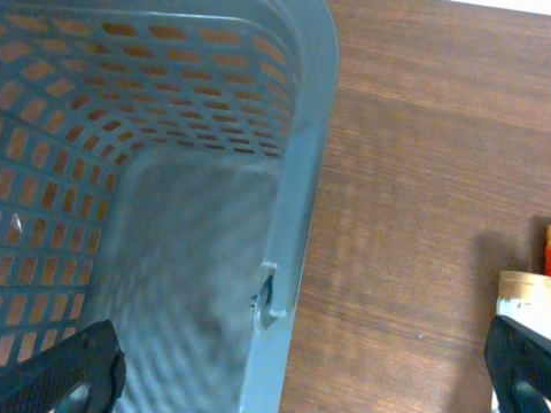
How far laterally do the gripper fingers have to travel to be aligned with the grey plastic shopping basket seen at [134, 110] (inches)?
left 6.5
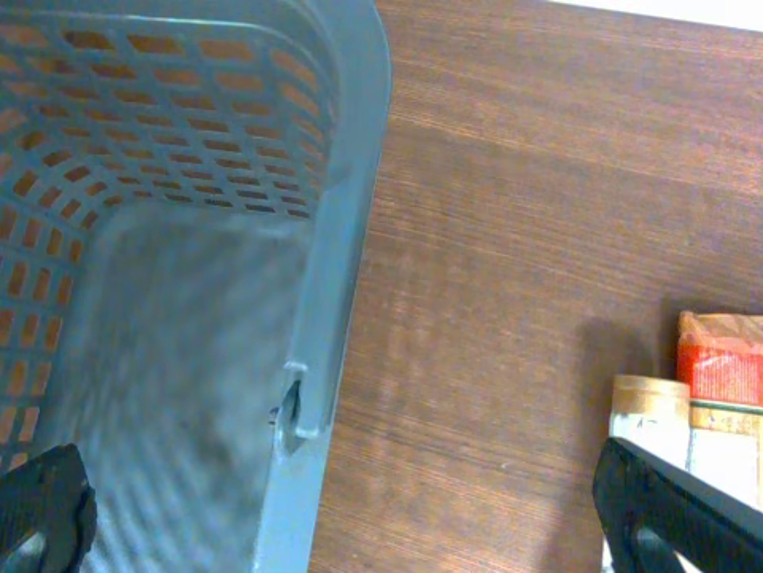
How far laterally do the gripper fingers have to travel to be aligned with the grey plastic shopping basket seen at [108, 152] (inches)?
left 6.4
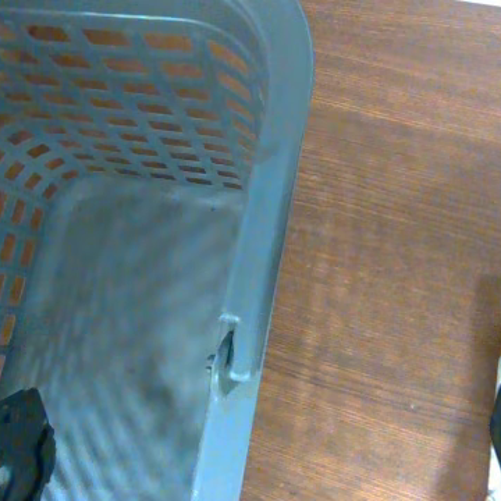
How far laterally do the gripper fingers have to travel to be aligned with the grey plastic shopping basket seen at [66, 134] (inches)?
left 6.5
